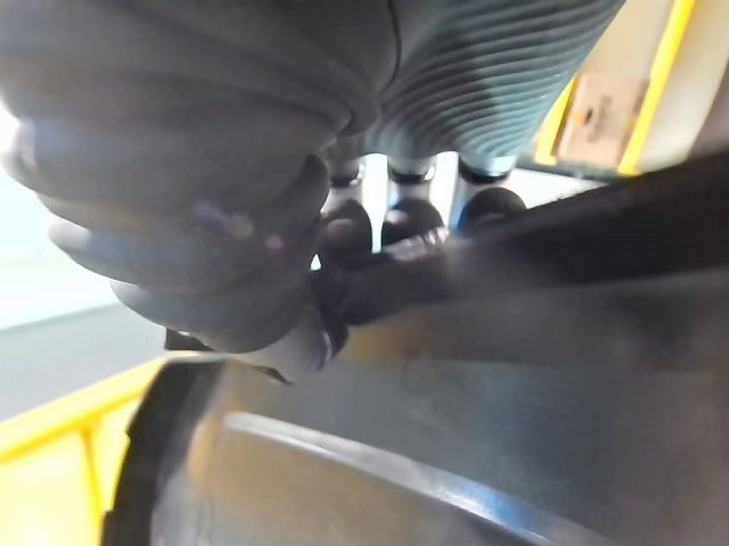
Estimate how far from the lens point <243, 263> is. (Unit: inches)
Answer: 1.9
I'd like the distance from the camera to point <459, 297>. (Unit: inches)
Answer: 3.1
Estimate how far point <243, 263> lies from point <467, 484> in the physical scene. (Unit: inches)
Answer: 2.5
the depth at point <604, 425> (inches)?
Answer: 2.4
Between point <272, 437> and point <237, 82>, what's closest to the camera?
Answer: point <237, 82>
